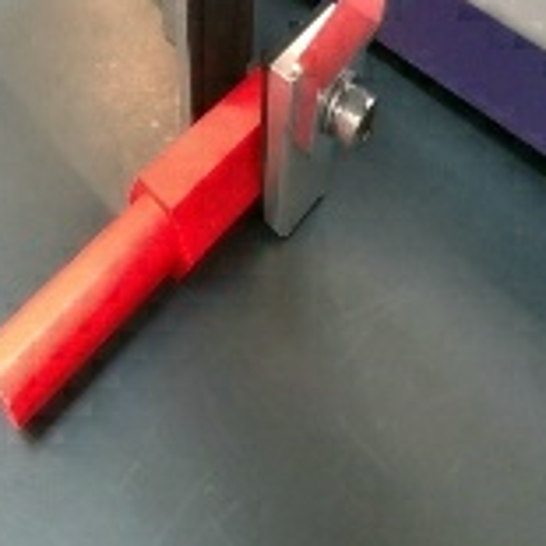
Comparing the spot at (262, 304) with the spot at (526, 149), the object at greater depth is the spot at (526, 149).
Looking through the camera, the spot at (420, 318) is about 5.4 in away.
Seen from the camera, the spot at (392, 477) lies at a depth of 4.6 in.
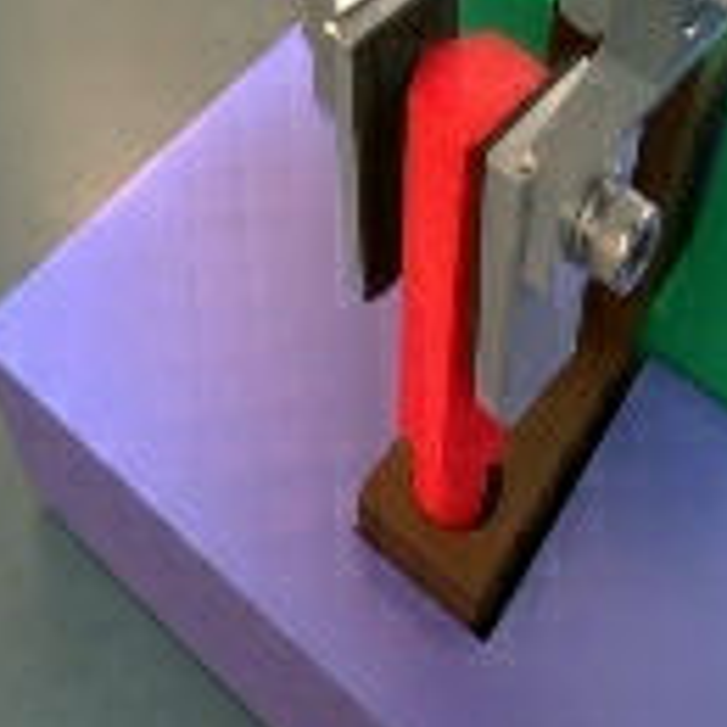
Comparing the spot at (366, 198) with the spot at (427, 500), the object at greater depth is the spot at (427, 500).
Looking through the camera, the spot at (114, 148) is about 12.9 in away.
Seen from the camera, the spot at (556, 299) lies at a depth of 4.9 in.
